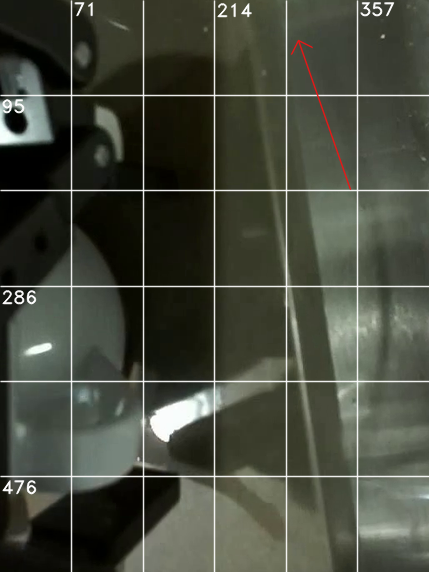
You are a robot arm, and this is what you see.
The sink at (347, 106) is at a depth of 30.0 centimeters.
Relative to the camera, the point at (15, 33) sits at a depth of 9.3 centimeters.
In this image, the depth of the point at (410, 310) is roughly 31.2 centimeters.
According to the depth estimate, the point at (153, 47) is 16.5 centimeters from the camera.
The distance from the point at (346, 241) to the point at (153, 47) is 17.0 centimeters.
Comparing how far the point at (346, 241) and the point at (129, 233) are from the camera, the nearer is the point at (129, 233).
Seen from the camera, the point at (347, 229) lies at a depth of 30.7 centimeters.
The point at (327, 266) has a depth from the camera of 30.9 centimeters.
